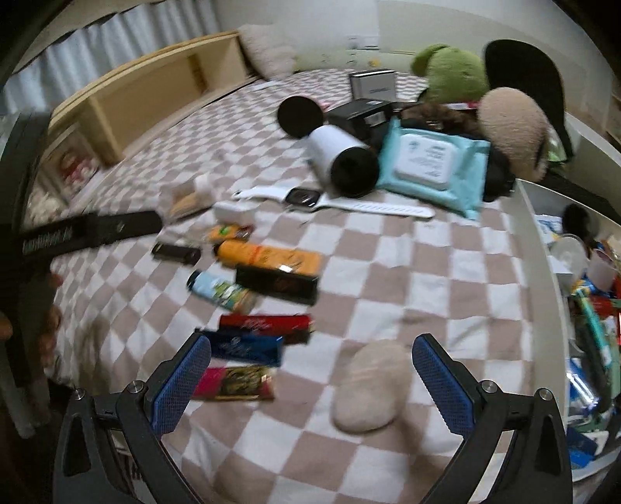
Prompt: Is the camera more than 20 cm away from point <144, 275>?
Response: Yes.

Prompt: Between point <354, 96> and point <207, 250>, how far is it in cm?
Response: Approximately 49.8 cm.

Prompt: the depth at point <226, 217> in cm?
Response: Approximately 26.9 cm.

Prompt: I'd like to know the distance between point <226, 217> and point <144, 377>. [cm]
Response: Approximately 19.9 cm.

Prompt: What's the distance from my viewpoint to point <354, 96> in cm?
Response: Approximately 46.7 cm.

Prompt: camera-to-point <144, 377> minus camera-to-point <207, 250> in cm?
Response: Approximately -9.9 cm.

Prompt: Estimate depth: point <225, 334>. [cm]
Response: Approximately 17.7 cm.

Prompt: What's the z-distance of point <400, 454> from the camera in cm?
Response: Approximately 11.2 cm.

